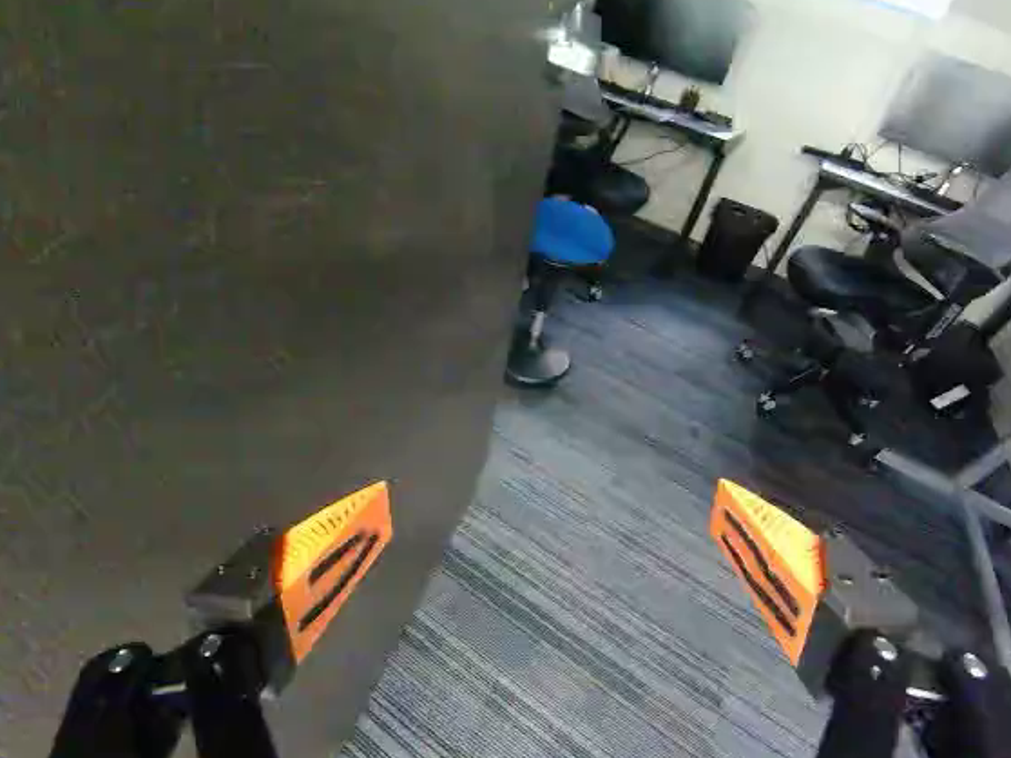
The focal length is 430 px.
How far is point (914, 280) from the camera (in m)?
1.644
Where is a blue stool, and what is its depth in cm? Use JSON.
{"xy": [569, 233], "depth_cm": 123.8}
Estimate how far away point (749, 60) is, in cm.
225.2
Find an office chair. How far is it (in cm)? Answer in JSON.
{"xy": [865, 285], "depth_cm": 152.7}
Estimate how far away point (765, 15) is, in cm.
212.6
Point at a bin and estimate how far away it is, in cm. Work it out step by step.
Location: (738, 240)
Endpoints: (706, 234), (757, 251)
Size in the image = sqrt((757 - 706)**2 + (251 - 234)**2) = 54 px
Actual size ~ 31.3 cm
Depth = focal length * actual size / size in the image = 430 * 31.3 / 54 = 249.2 cm
